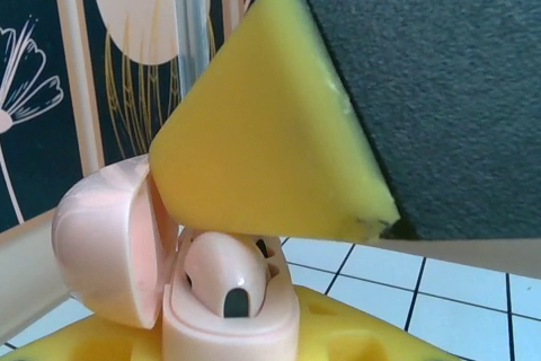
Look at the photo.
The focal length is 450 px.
Width of the pink earbud please. Report lengths in mm. Answer in JSON.
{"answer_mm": 13}
camera to the lid distance pls
Report lengths in mm. Answer in JSON.
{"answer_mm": 63}
